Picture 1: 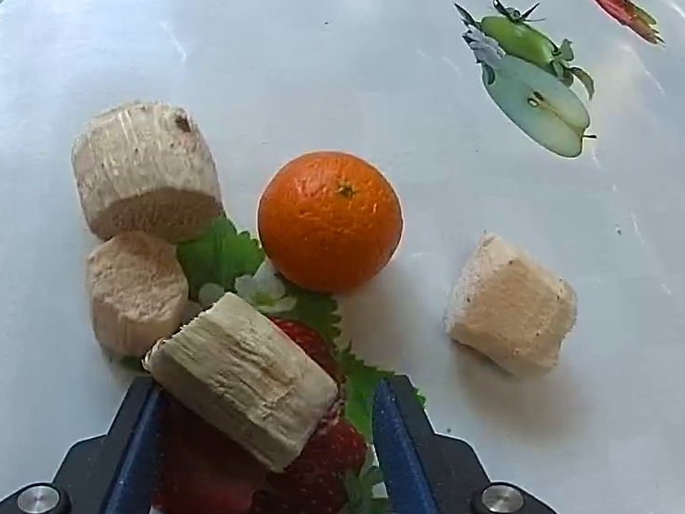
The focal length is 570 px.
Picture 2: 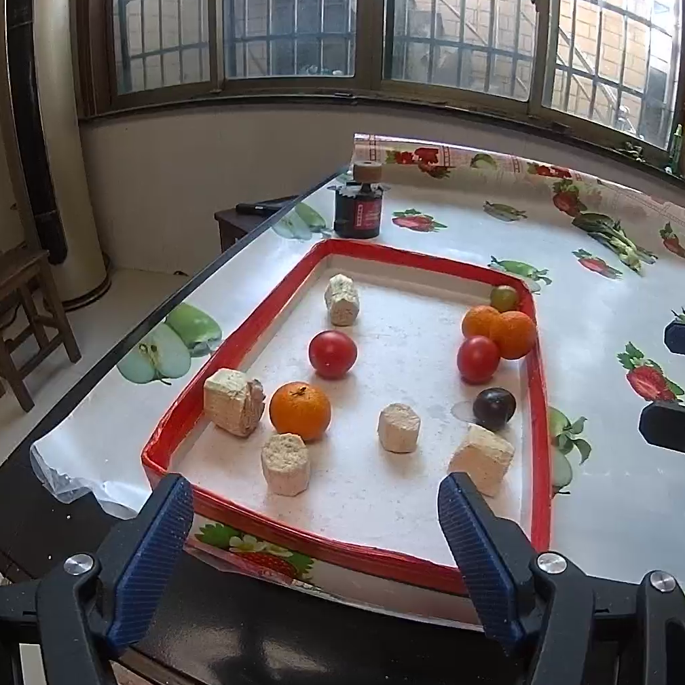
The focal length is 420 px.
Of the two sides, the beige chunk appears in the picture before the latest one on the left.
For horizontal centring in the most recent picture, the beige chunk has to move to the left.
